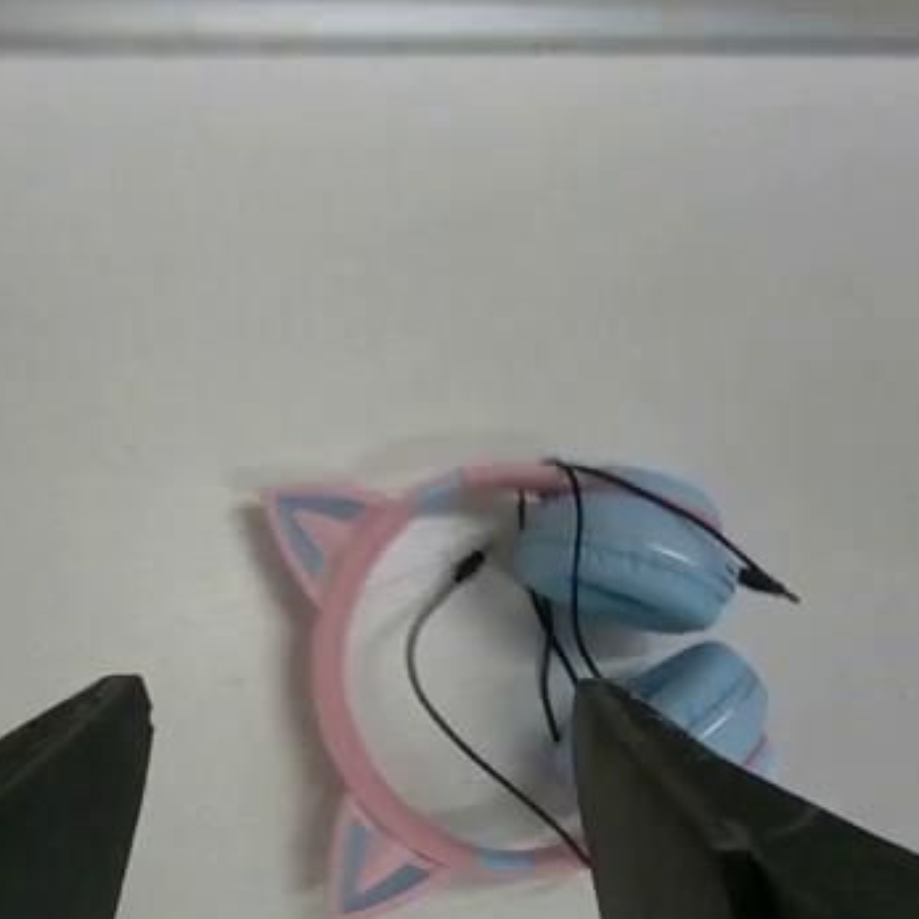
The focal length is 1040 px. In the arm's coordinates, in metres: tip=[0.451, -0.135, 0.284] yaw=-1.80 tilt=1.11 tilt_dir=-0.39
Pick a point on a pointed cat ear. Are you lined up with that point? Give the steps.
Pointed cat ear: pixel (311, 520)
Spot straight below the gripper: (190, 757)
Error right in the image ≈ 0.045 m
Error up in the image ≈ 0.098 m
Image right, in the arm's axes = (cos(yaw), sin(yaw)) = (cos(-1.80), sin(-1.80)) = (-0.227, -0.974)
Image up, in the arm's axes = (-sin(yaw), cos(yaw)) = (0.974, -0.227)
Move = error right · image right + error up · image up = 0.045 · (-0.227, -0.974) + 0.098 · (0.974, -0.227) = (0.085, -0.066) m
Target = tip + move = (0.451, -0.135) + (0.085, -0.066) = (0.536, -0.201) m
Distance to move = √(0.085² + (-0.066)²) = 0.108 m
Lined up (within 0.02 m)? 0.108 ≥ 0.02, so no
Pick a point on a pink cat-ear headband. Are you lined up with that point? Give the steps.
Pink cat-ear headband: pixel (639, 557)
Spot straight below the gripper: (190, 757)
Error right in the image ≈ 0.163 m
Error up in the image ≈ 0.076 m
Image right, in the arm's axes = (cos(yaw), sin(yaw)) = (cos(-1.80), sin(-1.80)) = (-0.227, -0.974)
Image up, in the arm's axes = (-sin(yaw), cos(yaw)) = (0.974, -0.227)
Move = error right · image right + error up · image up = 0.163 · (-0.227, -0.974) + 0.076 · (0.974, -0.227) = (0.037, -0.176) m
Target = tip + move = (0.451, -0.135) + (0.037, -0.176) = (0.488, -0.311) m
Distance to move = √(0.037² + (-0.176)²) = 0.180 m
Lined up (within 0.02 m)? 0.180 ≥ 0.02, so no
